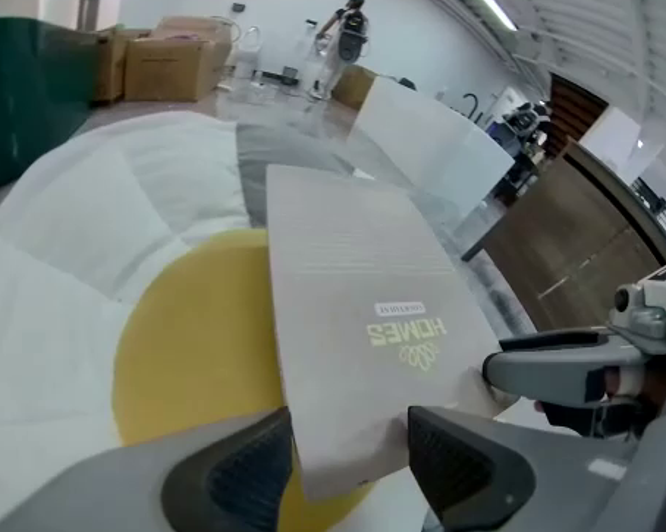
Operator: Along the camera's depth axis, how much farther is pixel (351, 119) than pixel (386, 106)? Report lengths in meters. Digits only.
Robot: 0.59
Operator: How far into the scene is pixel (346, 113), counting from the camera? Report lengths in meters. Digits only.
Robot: 2.65
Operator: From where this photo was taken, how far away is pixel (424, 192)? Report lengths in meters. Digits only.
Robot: 1.55
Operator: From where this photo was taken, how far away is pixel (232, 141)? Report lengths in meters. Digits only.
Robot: 0.44
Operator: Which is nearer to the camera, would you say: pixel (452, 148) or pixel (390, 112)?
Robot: pixel (452, 148)
